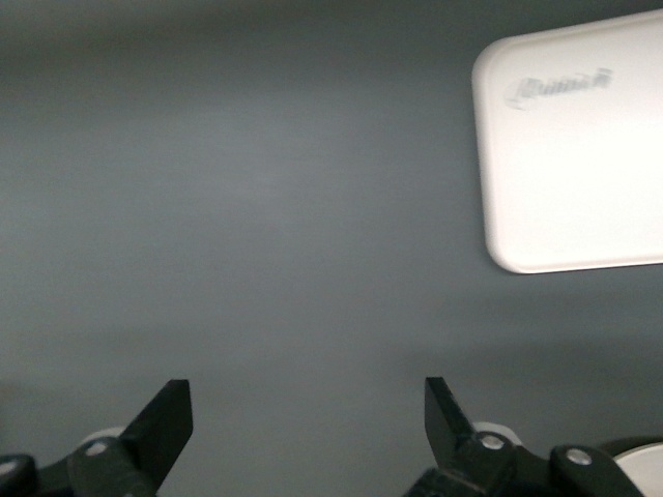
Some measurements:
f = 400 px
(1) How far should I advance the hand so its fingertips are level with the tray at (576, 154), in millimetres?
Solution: ~222 mm
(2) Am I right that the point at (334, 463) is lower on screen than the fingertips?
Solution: yes
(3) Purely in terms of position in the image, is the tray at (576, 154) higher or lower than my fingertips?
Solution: higher
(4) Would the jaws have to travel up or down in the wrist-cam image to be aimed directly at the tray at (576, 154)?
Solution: up
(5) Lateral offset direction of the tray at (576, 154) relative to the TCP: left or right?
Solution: right
